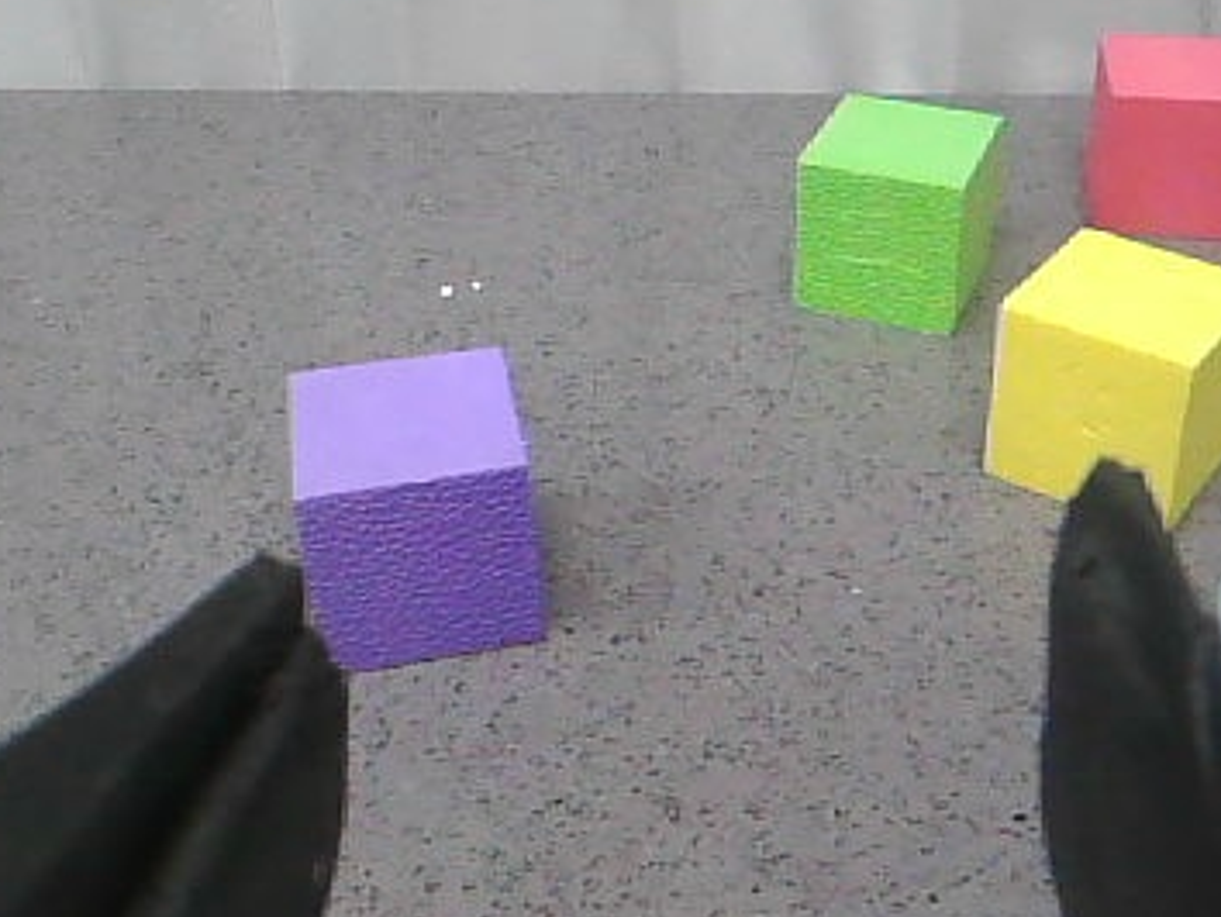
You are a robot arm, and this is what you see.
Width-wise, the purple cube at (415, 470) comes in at 6.0 cm.
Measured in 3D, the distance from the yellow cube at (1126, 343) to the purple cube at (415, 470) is 20.2 cm.
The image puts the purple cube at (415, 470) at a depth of 43.5 cm.
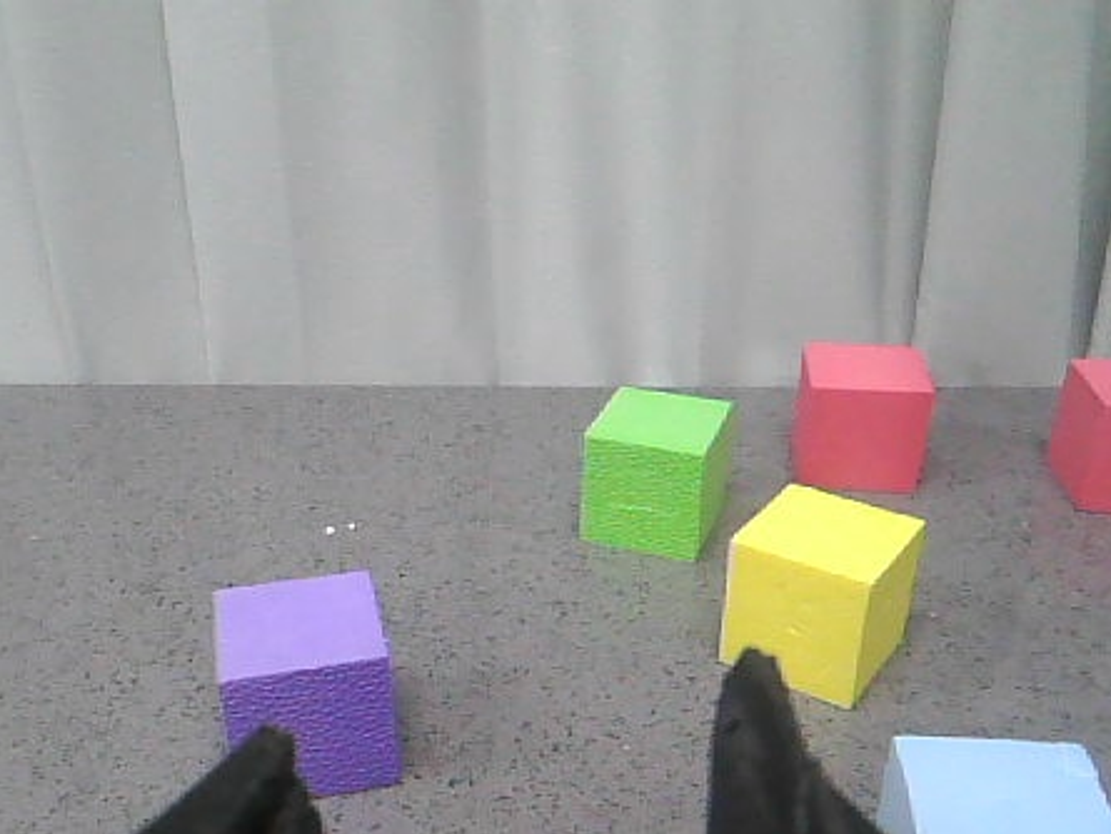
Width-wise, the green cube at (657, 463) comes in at 7.1 cm.
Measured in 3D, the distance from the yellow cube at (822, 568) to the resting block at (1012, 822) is 13.9 cm.
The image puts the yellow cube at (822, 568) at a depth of 48.1 cm.
